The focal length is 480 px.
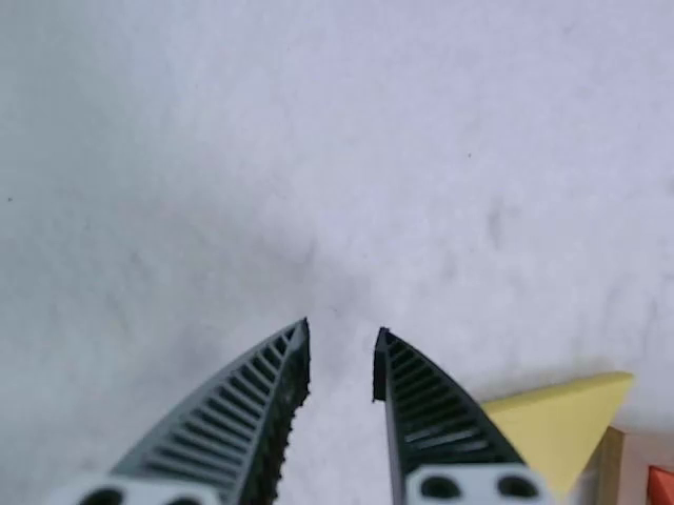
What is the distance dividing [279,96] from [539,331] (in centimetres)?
10.9

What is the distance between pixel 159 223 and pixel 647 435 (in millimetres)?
159

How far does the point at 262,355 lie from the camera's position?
106 mm

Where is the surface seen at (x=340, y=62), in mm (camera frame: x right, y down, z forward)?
(4, -56, 146)

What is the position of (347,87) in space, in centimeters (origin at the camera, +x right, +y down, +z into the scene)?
(0.6, -4.8, 14.7)

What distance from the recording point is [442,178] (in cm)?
14.9

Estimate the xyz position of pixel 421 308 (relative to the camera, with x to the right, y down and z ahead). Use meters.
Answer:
(0.030, 0.019, 0.148)

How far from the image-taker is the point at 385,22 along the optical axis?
14.8 cm

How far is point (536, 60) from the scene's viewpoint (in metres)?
0.151

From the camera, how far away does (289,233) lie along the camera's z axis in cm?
14.5

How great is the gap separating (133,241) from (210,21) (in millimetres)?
69

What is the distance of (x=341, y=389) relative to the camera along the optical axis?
0.478 ft

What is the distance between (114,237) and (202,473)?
0.087 meters

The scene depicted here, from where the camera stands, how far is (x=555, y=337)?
151 mm

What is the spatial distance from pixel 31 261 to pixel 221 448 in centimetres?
9.5

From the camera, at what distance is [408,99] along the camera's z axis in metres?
0.148

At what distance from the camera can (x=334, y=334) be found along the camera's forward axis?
0.146m

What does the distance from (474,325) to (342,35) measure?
0.322 ft
